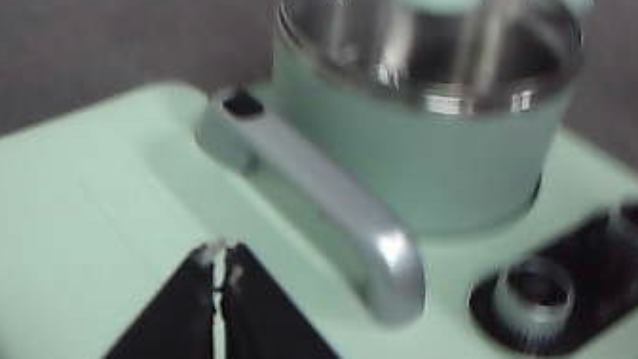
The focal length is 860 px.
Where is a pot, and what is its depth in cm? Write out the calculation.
Location: (422, 95)
Opposite edges: (276, 31), (560, 119)
Apparent span = √((560 − 276)² + (119 − 31)²) = 297 px
Real span ≈ 14.5 cm
Distance from the camera = focal length × real span / apparent span = 860 × 14.5 / 297 = 42.0 cm
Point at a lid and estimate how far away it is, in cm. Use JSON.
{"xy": [511, 27], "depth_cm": 48.6}
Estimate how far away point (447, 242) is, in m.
0.438
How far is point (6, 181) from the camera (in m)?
0.419
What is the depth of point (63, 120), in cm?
46.1
